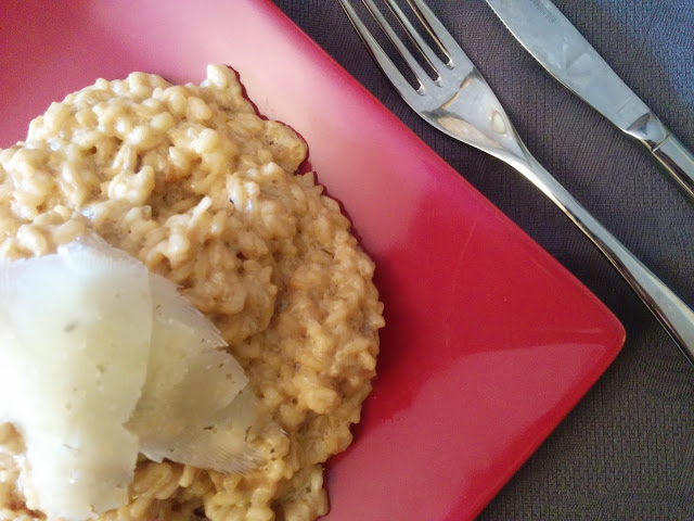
the depth at the shaved cheese at (183, 389)? Tell me briefly. -> 30.6 centimeters from the camera.
8 centimeters of clearance, enough for the shaved cheese at (183, 389)? Return a boolean. -> true
